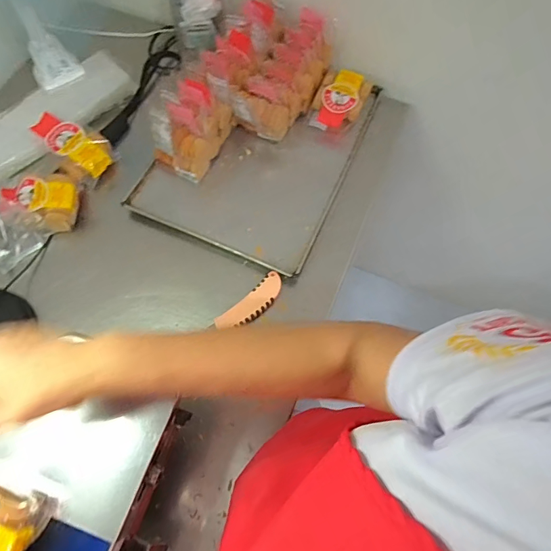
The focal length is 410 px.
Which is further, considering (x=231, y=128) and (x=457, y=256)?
(x=457, y=256)

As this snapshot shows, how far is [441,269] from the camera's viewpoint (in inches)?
52.96

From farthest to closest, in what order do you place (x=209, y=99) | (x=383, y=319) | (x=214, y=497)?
(x=383, y=319)
(x=209, y=99)
(x=214, y=497)

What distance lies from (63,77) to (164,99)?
255mm

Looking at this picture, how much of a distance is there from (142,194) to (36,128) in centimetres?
21.0

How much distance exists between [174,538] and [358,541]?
15.68 inches

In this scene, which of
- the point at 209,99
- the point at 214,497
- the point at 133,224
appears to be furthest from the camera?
the point at 133,224

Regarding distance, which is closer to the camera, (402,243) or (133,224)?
(133,224)

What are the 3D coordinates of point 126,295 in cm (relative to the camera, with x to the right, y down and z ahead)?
(-23.9, 3.2, 65.7)

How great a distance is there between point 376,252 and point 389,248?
0.049m

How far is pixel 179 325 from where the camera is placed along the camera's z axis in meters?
0.617

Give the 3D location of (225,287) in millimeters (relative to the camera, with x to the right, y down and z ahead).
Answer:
(-80, 19, 655)

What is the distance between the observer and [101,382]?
1.054 ft

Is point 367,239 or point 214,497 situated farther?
point 367,239

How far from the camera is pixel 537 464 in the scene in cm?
17.1

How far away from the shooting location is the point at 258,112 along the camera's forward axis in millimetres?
670

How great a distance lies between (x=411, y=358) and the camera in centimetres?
28.1

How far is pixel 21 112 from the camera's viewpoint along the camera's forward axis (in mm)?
724

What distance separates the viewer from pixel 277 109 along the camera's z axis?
26.42 inches

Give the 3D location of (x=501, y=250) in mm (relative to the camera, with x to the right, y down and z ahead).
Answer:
(655, -74, 1183)

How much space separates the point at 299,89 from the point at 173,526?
0.675 meters

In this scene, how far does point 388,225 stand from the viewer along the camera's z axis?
1.326 metres

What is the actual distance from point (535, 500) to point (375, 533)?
0.262 ft
